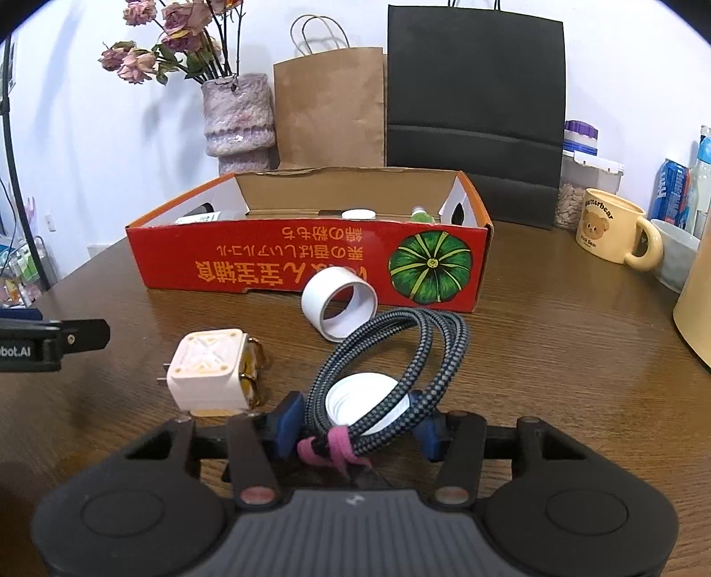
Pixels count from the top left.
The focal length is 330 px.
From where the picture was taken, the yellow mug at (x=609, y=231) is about 309 mm away.
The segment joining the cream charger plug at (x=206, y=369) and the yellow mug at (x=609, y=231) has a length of 438 mm.
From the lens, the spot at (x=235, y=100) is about 426 mm away.
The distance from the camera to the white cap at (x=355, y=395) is 136 mm.
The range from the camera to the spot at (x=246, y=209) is 452 mm.
